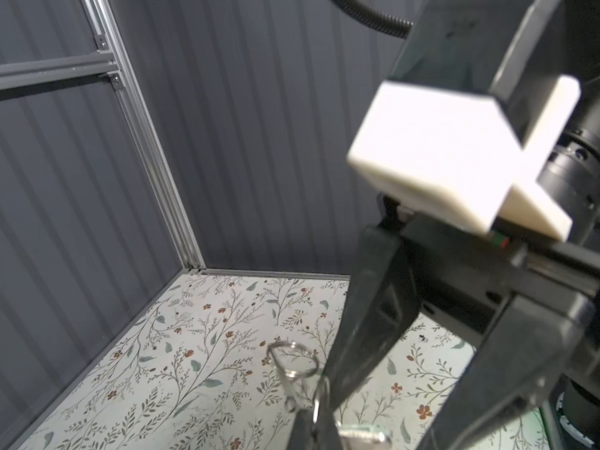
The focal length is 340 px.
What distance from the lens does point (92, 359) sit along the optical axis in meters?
0.664

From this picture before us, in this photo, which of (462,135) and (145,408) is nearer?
(462,135)

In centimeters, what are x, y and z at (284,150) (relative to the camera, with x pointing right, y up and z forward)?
(-2.8, 13.8, 68.3)

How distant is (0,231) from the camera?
527mm

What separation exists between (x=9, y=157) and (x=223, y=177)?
0.357 meters

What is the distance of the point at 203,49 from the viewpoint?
0.644 metres

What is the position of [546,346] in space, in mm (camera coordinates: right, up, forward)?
(78, -36, 102)

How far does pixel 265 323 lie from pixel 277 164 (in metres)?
0.298

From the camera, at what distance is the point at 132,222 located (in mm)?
749

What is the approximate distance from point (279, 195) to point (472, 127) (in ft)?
2.229

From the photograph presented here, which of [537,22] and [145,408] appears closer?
[537,22]

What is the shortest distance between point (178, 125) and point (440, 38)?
74.7cm

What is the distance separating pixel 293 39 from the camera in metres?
0.581

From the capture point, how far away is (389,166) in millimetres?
75

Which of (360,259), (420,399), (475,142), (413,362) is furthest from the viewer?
(413,362)

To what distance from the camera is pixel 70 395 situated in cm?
57.1

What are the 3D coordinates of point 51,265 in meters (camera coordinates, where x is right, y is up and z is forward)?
(-0.425, -0.065, 0.595)

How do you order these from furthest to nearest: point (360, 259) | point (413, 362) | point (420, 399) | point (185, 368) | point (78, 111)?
point (78, 111), point (185, 368), point (413, 362), point (420, 399), point (360, 259)

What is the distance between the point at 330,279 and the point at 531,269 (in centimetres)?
58.9

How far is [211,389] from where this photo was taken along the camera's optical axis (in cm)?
52.5

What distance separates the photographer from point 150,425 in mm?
494

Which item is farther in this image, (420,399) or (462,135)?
(420,399)

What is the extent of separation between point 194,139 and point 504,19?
74.2cm
